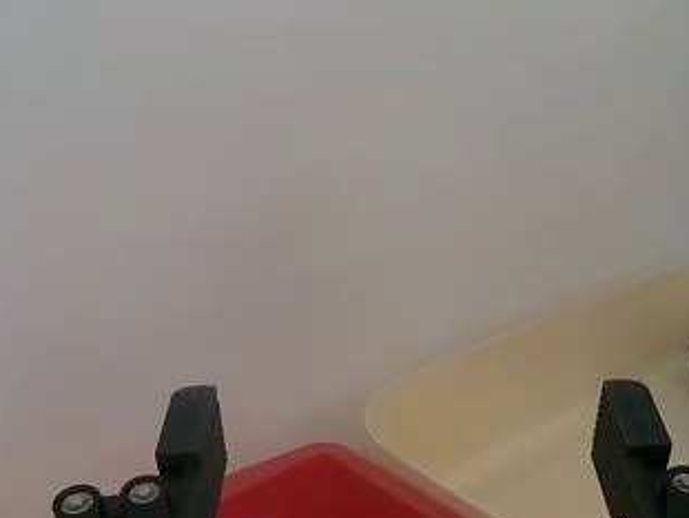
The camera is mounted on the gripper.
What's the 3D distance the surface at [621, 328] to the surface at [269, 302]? approximately 26.8 cm
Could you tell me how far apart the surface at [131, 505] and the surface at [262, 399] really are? approximately 32.7 cm
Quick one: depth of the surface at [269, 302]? approximately 46.0 cm
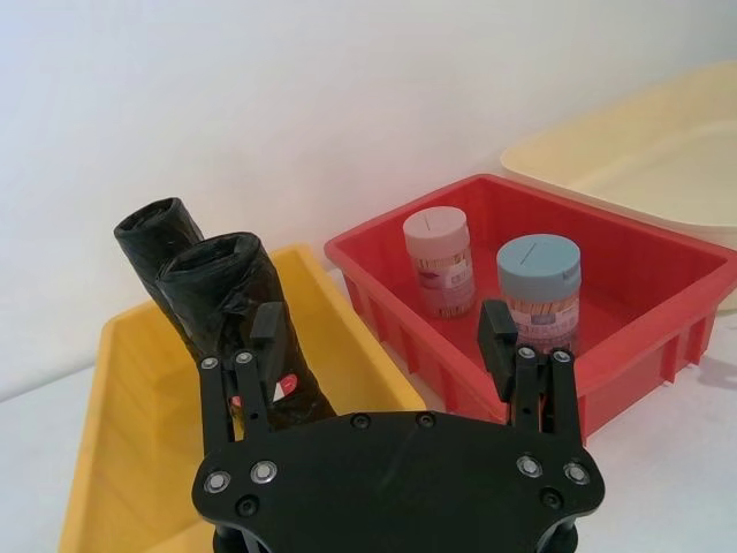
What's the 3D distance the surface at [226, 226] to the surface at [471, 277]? approximately 23.2 cm
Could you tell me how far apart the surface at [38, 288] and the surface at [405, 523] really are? approximately 42.8 cm
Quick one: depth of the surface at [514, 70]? approximately 47.7 cm
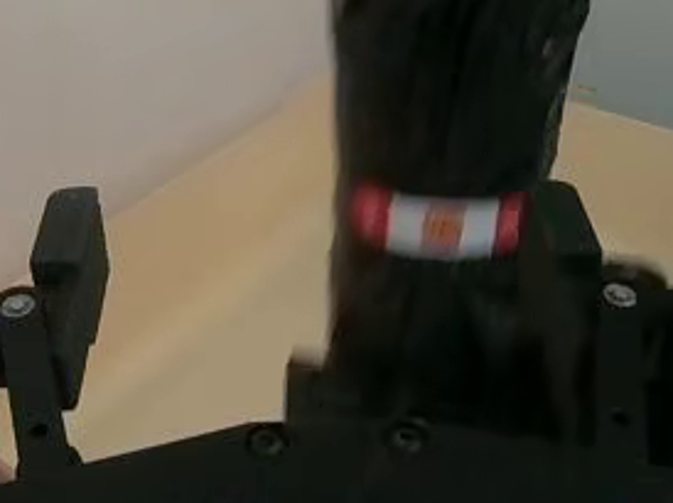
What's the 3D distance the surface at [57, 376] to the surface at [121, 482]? approximately 4.1 cm
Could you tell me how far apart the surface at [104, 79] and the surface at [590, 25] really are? approximately 45.3 cm
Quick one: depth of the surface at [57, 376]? approximately 15.4 cm
